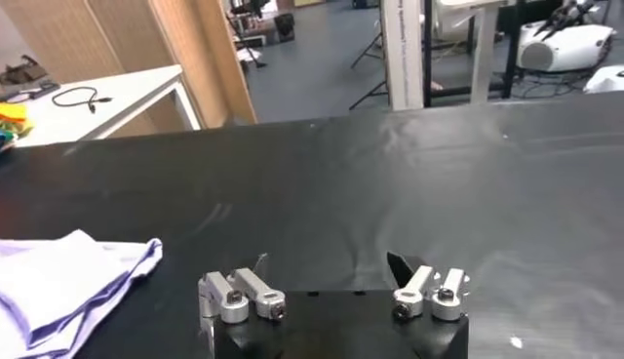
- Where along the depth axis is the spot at pixel [445, 35], counting from the camera?
- 3.26 meters
- Between the spot at pixel [64, 232] and the spot at pixel [453, 47], what's the distance?
- 3.35 meters
- Please identify which of the spot at pixel [362, 123] and the spot at pixel [35, 132] is nearest the camera.
- the spot at pixel [362, 123]
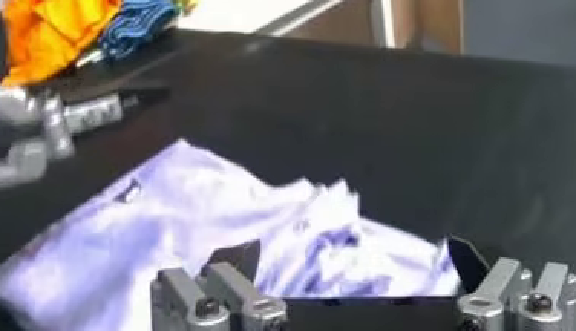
- Where along the depth axis is the spot at pixel [360, 126], counting from the camera?
- 0.50 meters
- Between the spot at pixel [52, 124] and the spot at pixel [166, 129], what's the distance?
- 0.36 meters
- Please identify which of the spot at pixel [445, 175] and the spot at pixel [218, 97] is nearest the camera.
- the spot at pixel [445, 175]
